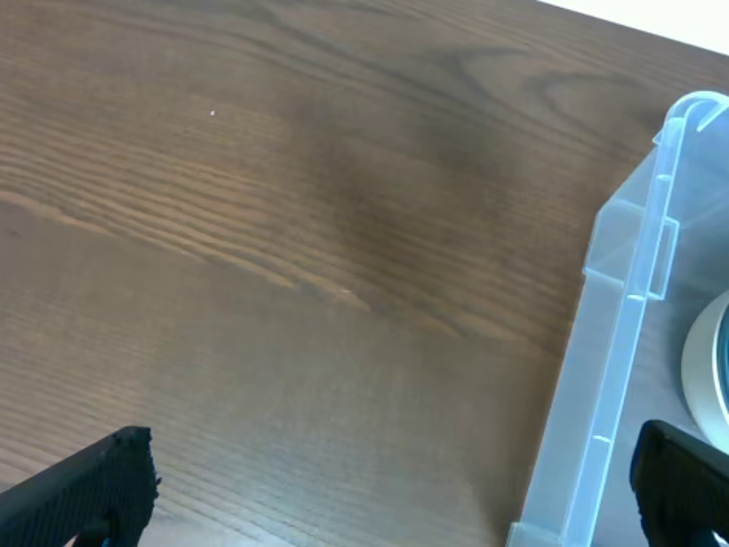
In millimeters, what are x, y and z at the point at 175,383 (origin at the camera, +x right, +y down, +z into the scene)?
(-140, 82, 377)

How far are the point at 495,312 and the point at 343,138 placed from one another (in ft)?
0.651

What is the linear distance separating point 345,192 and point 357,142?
0.049 m

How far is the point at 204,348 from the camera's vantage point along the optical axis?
1.263 feet

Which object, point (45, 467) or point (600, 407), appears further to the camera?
point (45, 467)

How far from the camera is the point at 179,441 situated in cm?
36.6

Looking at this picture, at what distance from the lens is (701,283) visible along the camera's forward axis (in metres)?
0.412

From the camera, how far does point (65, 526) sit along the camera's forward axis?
0.072m

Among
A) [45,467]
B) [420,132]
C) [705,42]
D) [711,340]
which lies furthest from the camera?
[705,42]

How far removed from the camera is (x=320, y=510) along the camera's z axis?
0.357 m

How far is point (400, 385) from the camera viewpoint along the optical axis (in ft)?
1.261

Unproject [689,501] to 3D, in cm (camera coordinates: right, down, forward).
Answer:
(5.1, 3.6, 7.7)

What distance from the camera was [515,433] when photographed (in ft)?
1.241

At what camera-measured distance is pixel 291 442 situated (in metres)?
0.369

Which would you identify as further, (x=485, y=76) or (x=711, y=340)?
(x=485, y=76)

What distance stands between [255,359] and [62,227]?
189 millimetres

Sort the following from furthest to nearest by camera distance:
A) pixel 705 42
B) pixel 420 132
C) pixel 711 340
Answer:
pixel 705 42, pixel 420 132, pixel 711 340

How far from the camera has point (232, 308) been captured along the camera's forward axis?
39.5 centimetres

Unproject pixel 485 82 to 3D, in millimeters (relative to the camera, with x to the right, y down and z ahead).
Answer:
(114, -179, 464)

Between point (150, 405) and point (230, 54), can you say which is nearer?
point (150, 405)

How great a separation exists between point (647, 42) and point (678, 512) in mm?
543

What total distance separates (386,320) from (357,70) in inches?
9.23

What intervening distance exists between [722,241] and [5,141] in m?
0.607
